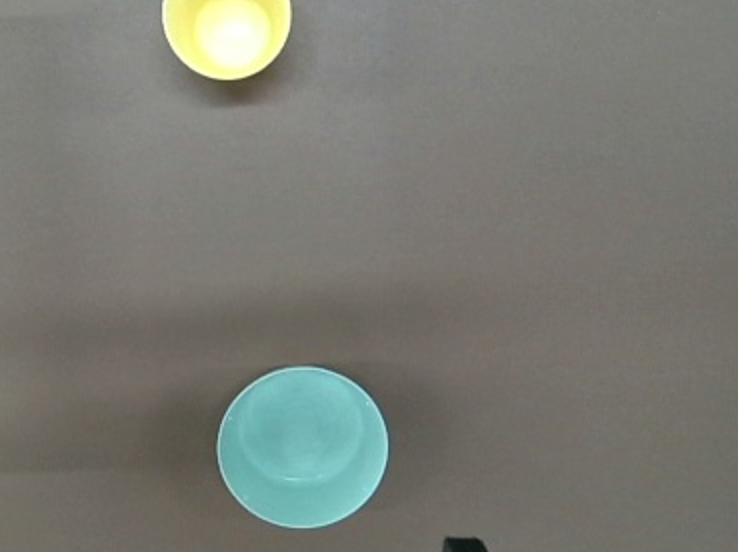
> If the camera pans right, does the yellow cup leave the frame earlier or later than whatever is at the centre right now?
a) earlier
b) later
a
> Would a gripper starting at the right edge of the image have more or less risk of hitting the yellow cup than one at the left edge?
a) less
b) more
a
